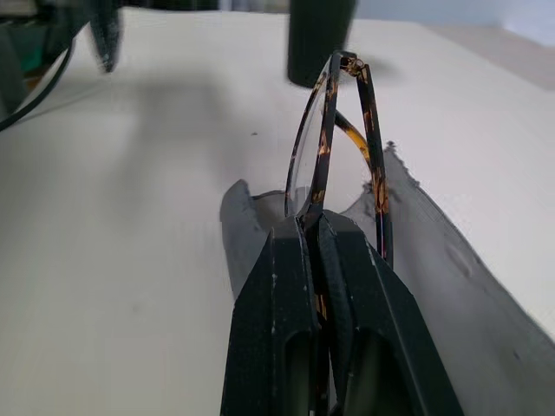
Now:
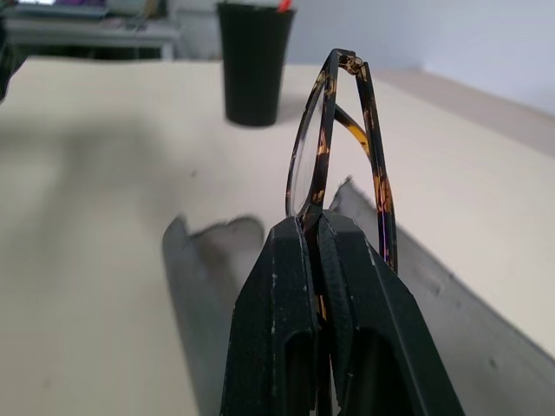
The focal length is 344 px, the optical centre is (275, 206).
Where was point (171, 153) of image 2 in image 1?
[235, 112]
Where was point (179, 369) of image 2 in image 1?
hidden
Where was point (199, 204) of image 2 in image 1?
[260, 163]
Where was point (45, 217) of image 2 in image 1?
[131, 164]
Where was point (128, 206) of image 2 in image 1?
[199, 160]
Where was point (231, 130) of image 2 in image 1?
[291, 90]
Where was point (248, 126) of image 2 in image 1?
[308, 87]
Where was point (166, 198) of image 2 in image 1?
[231, 155]
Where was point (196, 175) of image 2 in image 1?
[258, 135]
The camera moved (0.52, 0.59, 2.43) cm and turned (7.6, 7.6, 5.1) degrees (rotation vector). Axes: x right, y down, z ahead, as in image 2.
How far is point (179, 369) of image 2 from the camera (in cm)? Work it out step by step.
In image 1: hidden, so can't triangulate
Depth ≈ 13.8 cm
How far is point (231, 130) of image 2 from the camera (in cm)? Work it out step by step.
In image 1: (291, 90)
Lens distortion: small
With the camera's turn undone = (291, 90) rotated by (-7.6, -7.6, -5.1) degrees = (237, 140)
Shift in y = 140 - 130 = 10 px
Pixels from centre = 140 - 206 = -66 px
Depth = (focal length × move down - pixels from centre × move ahead) / shift = (344 × 0.59 - (-66) × 2.43) / 10 = (202.96 - (-160.38)) / 10 = 363.34 / 10 = 36.3 cm
